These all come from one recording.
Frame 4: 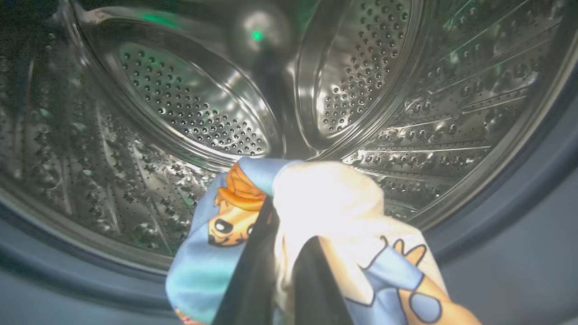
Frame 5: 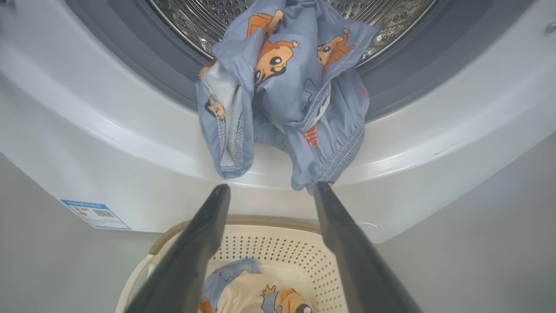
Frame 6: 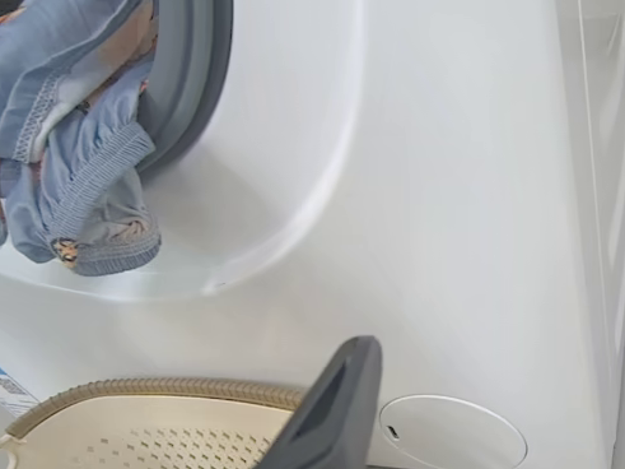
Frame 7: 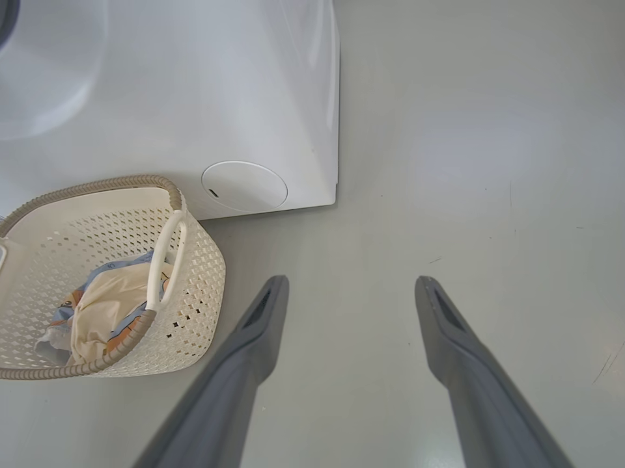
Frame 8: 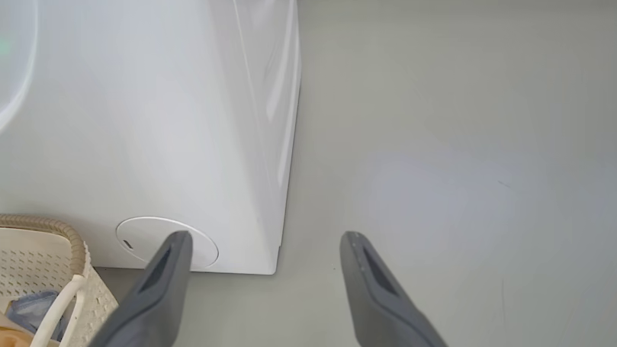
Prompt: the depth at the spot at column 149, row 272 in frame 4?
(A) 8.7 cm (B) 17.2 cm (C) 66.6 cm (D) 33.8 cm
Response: (B) 17.2 cm

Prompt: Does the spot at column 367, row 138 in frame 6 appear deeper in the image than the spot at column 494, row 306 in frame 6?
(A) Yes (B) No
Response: (B) No

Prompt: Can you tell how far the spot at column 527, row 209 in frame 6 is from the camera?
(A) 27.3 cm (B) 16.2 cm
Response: (A) 27.3 cm

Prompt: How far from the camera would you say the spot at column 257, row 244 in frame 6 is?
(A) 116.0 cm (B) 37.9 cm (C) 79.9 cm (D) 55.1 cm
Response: (B) 37.9 cm

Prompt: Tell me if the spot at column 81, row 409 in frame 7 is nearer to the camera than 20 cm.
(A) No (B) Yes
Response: (A) No

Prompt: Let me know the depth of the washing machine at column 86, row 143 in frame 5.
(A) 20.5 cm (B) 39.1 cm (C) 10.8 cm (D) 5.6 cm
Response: (A) 20.5 cm

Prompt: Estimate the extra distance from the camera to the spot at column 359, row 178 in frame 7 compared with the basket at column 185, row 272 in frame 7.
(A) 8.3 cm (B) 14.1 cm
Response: (B) 14.1 cm

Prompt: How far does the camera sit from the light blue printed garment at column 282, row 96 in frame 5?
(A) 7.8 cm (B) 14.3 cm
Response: (B) 14.3 cm

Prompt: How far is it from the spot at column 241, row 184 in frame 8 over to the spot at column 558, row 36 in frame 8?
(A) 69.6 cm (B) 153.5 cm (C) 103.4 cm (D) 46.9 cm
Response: (A) 69.6 cm

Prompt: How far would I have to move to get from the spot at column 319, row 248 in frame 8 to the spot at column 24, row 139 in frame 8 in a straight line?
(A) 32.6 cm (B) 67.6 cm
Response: (A) 32.6 cm

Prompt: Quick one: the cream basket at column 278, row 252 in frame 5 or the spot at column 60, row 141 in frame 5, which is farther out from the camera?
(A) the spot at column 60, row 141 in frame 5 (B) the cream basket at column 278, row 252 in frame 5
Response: (B) the cream basket at column 278, row 252 in frame 5

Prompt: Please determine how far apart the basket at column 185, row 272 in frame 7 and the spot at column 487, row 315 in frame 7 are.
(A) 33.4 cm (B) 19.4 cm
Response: (A) 33.4 cm

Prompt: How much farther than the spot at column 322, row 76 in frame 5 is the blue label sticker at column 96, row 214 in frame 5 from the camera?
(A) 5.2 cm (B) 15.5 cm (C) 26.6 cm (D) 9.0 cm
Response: (B) 15.5 cm

